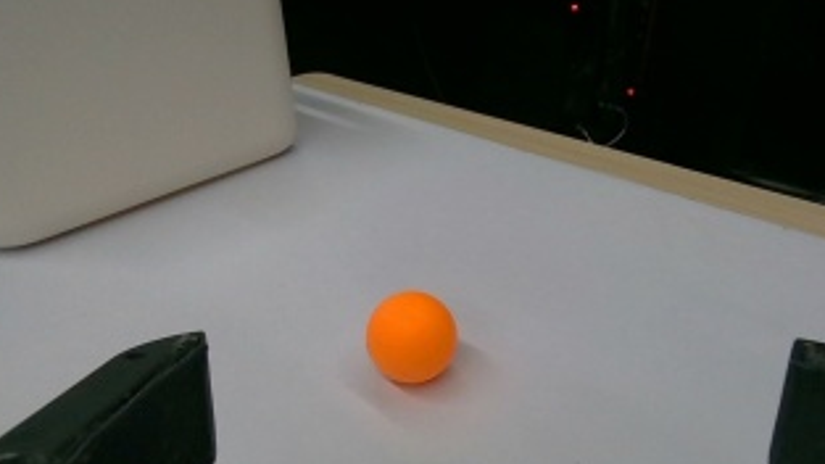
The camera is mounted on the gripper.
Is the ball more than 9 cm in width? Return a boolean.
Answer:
false
